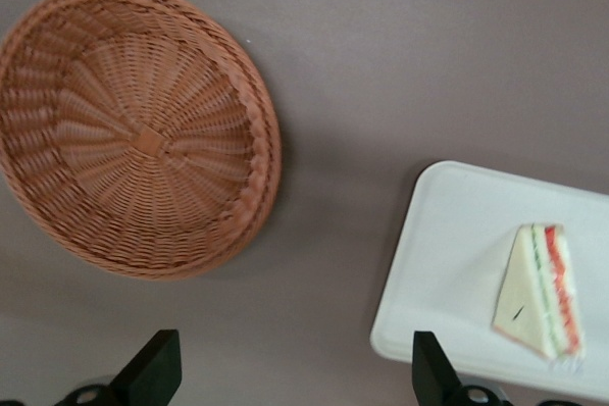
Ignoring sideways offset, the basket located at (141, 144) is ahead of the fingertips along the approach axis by 283 mm.
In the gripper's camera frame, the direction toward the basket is up.
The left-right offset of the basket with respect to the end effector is 191 mm to the left.
